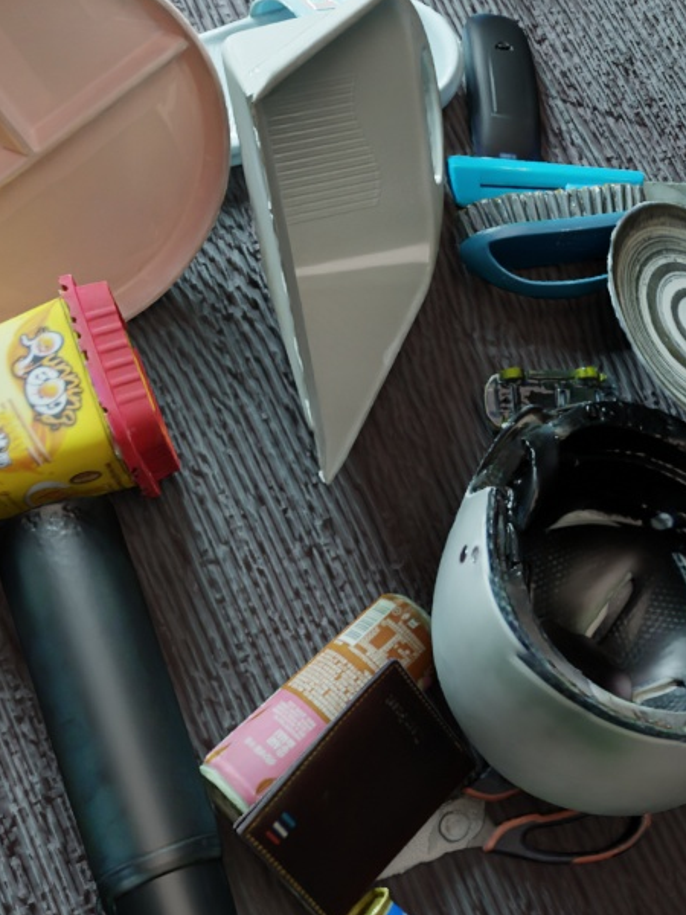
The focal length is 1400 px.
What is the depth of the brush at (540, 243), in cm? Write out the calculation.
Opposite edges: (459, 217), (644, 200)
Physical size parallel to the image plane ≈ 12.4 cm
Size in pixels = sqrt((644 - 459)^2 + (217 - 200)^2) = 186 px
Depth = focal length * physical size / size in pixels = 1400 * 12.4 / 186 = 93.3 cm
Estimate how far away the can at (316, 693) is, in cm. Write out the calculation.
Opposite edges: (221, 805), (429, 617)
Physical size parallel to the image plane ≈ 15.6 cm
Size in pixels = sqrt((429 - 221)^2 + (805 - 617)^2) = 280 px
Depth = focal length * physical size / size in pixels = 1400 * 15.6 / 280 = 78.0 cm
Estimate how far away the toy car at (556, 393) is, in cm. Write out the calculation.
Opposite edges: (484, 413), (607, 377)
Physical size parallel to the image plane ≈ 8.3 cm
Size in pixels = sqrt((607 - 484)^2 + (413 - 377)^2) = 128 px
Depth = focal length * physical size / size in pixels = 1400 * 8.3 / 128 = 90.8 cm
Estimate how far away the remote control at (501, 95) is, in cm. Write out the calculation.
Opposite edges: (495, 13), (507, 158)
Physical size parallel to the image plane ≈ 10.2 cm
Size in pixels = sqrt((507 - 495)^2 + (158 - 13)^2) = 145 px
Depth = focal length * physical size / size in pixels = 1400 * 10.2 / 145 = 98.5 cm
